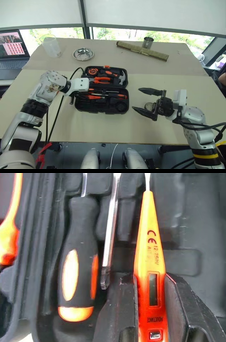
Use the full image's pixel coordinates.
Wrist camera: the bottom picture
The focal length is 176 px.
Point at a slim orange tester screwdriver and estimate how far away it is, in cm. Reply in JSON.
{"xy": [148, 290], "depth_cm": 9.0}
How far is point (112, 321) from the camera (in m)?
0.062
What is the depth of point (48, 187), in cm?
11.6
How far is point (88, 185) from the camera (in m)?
0.118
